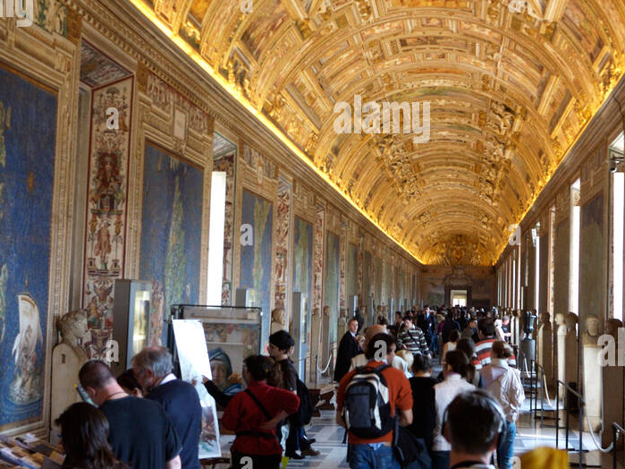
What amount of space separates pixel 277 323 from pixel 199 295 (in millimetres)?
4492

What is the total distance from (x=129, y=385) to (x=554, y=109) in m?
22.4

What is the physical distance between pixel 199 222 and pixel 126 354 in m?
4.92

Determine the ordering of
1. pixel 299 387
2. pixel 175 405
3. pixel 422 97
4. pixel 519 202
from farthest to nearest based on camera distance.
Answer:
pixel 519 202, pixel 422 97, pixel 299 387, pixel 175 405

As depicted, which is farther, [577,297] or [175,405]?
[577,297]

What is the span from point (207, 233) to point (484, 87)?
626 inches

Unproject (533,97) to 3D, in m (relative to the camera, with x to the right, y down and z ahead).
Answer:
(6.81, -4.22, 29.56)

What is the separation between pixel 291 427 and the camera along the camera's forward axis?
13362 millimetres

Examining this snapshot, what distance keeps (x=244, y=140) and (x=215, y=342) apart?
8231mm

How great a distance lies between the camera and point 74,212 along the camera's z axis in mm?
14221

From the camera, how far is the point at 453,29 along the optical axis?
2689cm

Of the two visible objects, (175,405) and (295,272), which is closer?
(175,405)

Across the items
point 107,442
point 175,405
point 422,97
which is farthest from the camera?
point 422,97

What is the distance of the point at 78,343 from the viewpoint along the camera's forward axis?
42.1ft

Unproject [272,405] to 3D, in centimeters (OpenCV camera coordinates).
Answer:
(-34, 149, 875)

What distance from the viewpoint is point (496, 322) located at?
3583 cm

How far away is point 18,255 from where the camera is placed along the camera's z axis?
11400 millimetres

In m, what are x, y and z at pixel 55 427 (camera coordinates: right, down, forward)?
(-3.09, 2.32, 12.30)

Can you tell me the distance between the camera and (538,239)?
38.3 metres

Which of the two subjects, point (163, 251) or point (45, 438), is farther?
point (163, 251)

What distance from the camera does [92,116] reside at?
15.1m

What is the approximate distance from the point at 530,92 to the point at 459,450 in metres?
26.5

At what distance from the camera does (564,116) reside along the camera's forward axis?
27108mm
